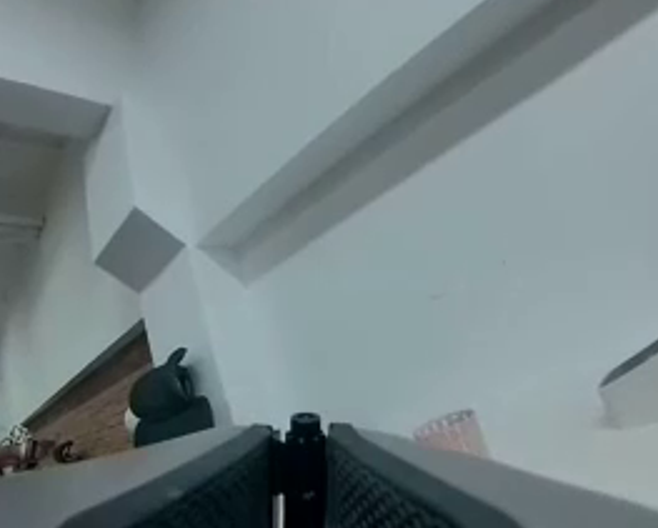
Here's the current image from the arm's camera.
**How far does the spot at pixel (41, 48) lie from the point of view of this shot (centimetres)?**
About 112.0 centimetres

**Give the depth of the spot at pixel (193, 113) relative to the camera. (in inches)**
About 48.1 inches

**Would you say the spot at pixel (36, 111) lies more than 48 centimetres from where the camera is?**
Yes

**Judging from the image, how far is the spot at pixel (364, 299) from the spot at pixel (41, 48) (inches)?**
About 60.8 inches

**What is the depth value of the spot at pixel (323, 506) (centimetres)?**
About 10.5 centimetres

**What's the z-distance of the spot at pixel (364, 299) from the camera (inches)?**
About 39.1 inches

